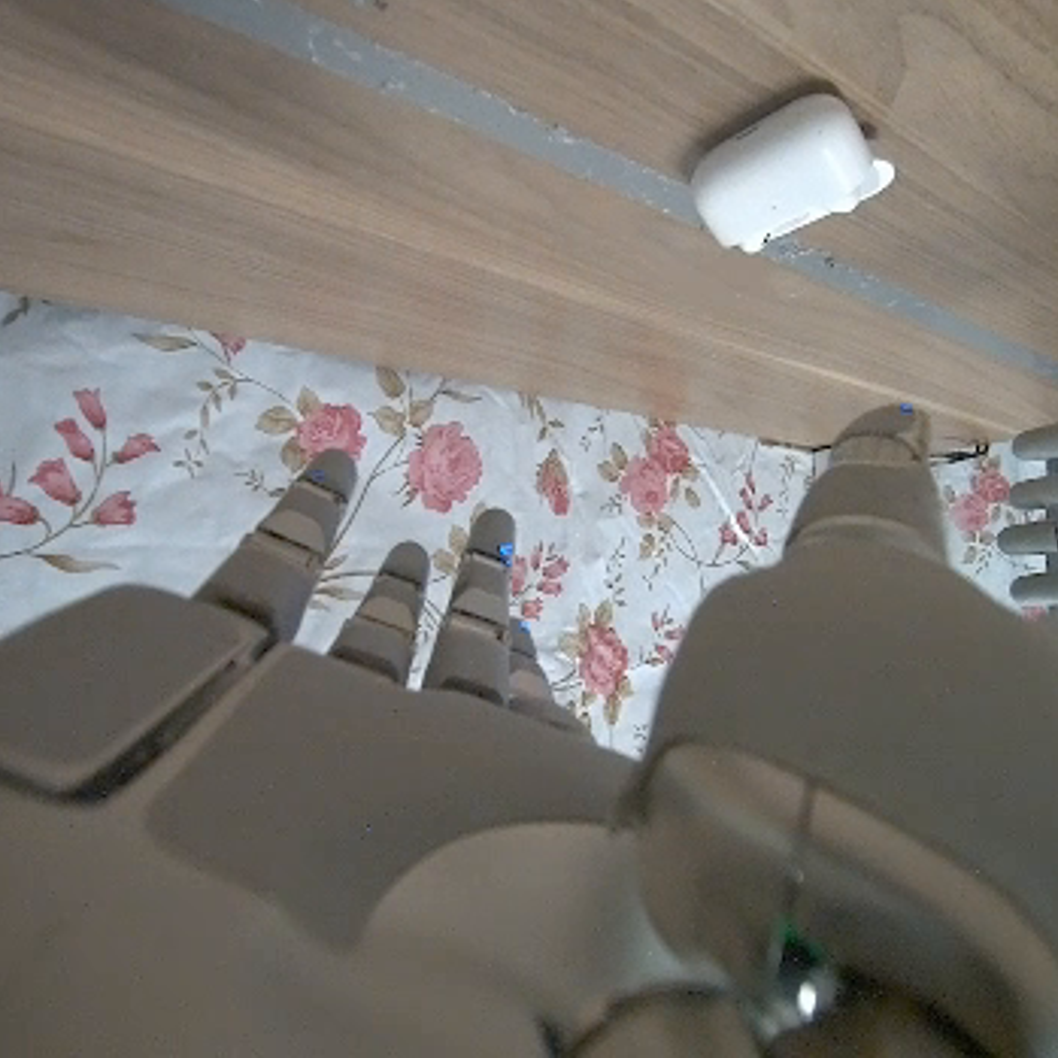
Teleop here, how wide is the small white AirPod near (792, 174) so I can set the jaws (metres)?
approx. 0.038 metres

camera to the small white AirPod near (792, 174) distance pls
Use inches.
approx. 9.1 inches

